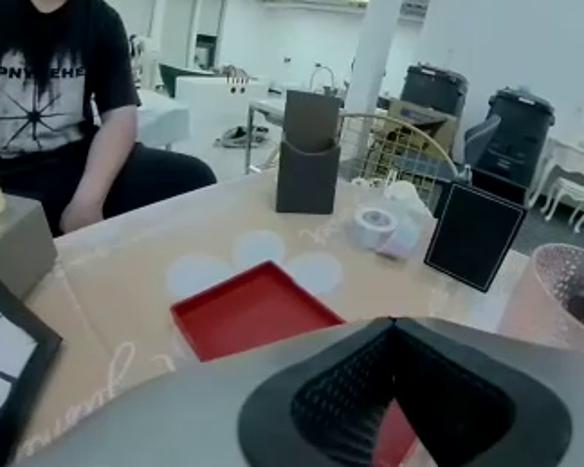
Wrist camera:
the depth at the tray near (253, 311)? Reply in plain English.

Close to 25 cm.

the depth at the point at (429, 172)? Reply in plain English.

Close to 130 cm.

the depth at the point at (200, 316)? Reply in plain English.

Close to 24 cm.

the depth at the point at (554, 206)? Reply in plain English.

Close to 169 cm.

